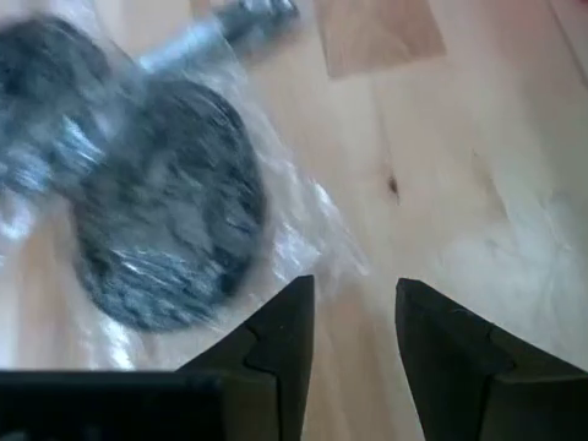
So which is further, the surface at (x=130, y=364) or the surface at (x=251, y=38)?
surface at (x=251, y=38)
Figure out whether the surface at (x=283, y=49) or the surface at (x=582, y=337) is nearer the camera.
surface at (x=582, y=337)
Give the depth of the surface at (x=373, y=419) relative to the camera. (Unit: cm) Just the number.
11.7
Give an estimate of the distance between the surface at (x=139, y=153) and the surface at (x=434, y=88). (Unit: cm) Just the number.
11.4
